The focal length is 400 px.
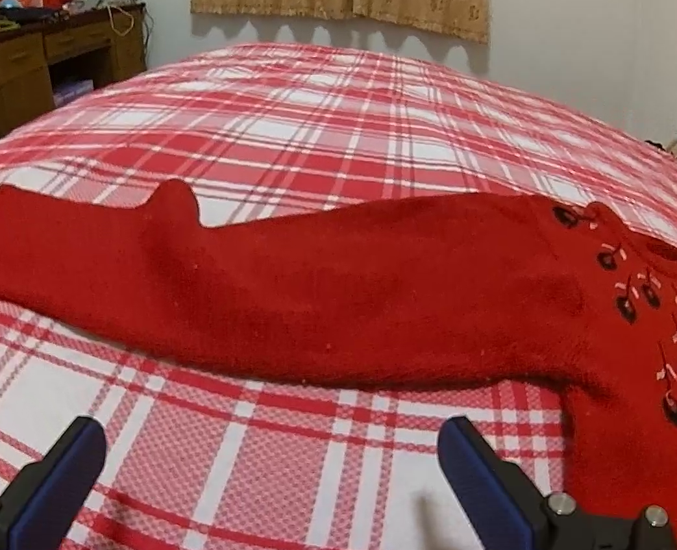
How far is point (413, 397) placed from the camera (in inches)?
6.13

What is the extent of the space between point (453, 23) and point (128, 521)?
2.015 m

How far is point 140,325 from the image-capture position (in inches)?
6.21

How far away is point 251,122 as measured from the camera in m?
0.383

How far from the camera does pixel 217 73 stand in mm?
595

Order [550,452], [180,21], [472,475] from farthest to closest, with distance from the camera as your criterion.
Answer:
[180,21], [550,452], [472,475]

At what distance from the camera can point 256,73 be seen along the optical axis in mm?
601

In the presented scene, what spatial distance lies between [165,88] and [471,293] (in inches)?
19.16

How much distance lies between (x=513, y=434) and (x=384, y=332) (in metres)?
0.073

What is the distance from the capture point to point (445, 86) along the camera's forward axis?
0.718m

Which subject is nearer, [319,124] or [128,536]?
[128,536]

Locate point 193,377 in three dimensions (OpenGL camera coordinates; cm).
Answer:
(-5.7, -4.1, -14.6)

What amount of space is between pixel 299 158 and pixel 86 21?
1.755 meters

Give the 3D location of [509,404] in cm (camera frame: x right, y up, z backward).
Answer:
(7.7, -5.4, -15.6)

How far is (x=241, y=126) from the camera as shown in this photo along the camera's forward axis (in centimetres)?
37.0

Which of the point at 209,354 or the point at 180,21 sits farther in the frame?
the point at 180,21

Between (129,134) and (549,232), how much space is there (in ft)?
1.241

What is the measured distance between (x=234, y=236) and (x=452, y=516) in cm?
17.8

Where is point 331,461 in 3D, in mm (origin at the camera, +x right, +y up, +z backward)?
(-1, -65, -129)

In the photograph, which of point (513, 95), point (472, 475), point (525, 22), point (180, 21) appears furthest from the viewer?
point (180, 21)

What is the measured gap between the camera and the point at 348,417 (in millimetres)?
144

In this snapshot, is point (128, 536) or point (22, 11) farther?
point (22, 11)

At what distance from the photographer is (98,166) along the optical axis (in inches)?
10.76
